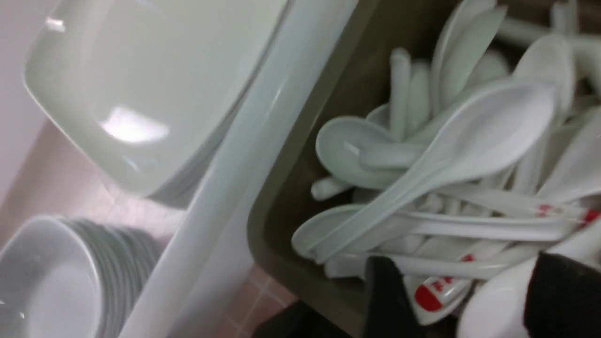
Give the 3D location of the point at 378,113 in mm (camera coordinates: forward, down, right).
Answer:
(258, -39, 42)

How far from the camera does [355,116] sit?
0.264 metres

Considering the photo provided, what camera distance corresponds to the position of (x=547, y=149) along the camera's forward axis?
0.207 metres

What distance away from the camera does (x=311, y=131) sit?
244 millimetres

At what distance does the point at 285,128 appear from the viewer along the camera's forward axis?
0.251m

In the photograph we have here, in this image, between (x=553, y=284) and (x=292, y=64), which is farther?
(x=292, y=64)

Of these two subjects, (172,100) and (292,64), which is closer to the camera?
(292,64)

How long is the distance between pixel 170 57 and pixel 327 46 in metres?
0.151

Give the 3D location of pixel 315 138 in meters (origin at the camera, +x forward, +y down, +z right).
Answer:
(0.249, -0.023, 0.004)

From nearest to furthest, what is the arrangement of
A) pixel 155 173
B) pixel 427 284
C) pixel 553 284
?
pixel 553 284 < pixel 427 284 < pixel 155 173

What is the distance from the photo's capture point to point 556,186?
203mm

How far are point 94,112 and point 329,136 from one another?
23.1cm

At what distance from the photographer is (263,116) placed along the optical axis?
23.8 centimetres

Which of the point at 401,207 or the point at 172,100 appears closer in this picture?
the point at 401,207

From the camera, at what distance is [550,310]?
0.098 metres

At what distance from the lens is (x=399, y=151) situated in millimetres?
235

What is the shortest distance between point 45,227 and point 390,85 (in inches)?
9.97

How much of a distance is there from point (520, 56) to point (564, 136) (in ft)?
0.202

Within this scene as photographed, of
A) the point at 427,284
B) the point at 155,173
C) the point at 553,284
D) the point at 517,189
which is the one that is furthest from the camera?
the point at 155,173

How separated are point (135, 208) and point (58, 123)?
101mm

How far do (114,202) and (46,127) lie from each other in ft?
0.474

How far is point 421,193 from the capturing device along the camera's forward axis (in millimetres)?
230

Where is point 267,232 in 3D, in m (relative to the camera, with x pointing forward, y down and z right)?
(0.257, 0.034, -0.025)
